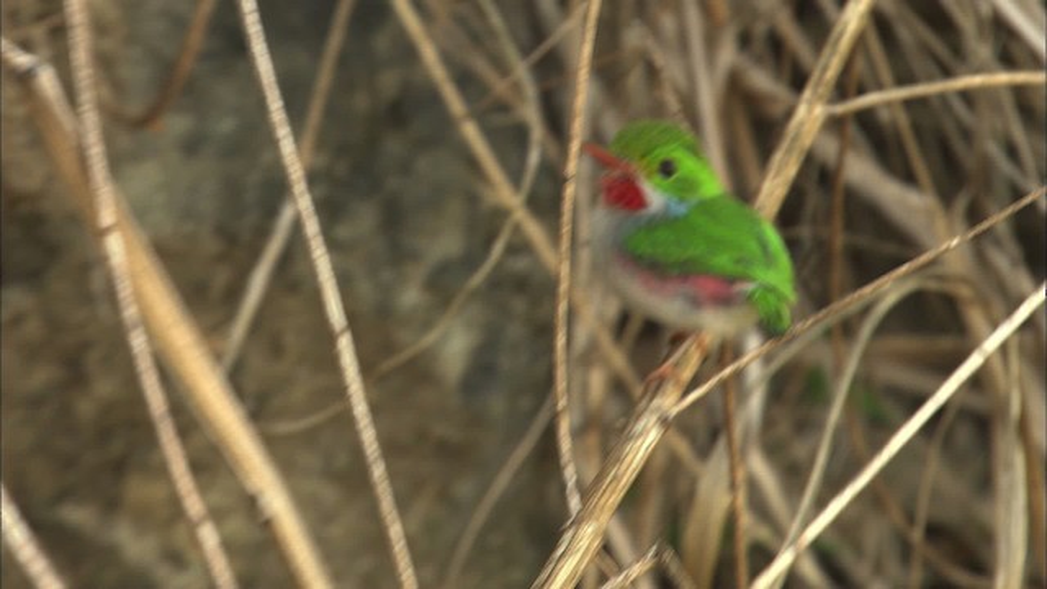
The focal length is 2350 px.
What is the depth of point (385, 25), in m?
0.993
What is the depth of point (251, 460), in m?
0.647
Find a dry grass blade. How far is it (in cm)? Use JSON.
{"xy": [840, 401], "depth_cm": 81.5}
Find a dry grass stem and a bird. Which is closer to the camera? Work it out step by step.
Dry grass stem: pixel (856, 300), depth ≈ 67.8 cm
Bird: pixel (684, 238), depth ≈ 77.9 cm
Compare the depths: 67.8 < 77.9
Answer: dry grass stem
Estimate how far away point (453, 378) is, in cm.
100.9
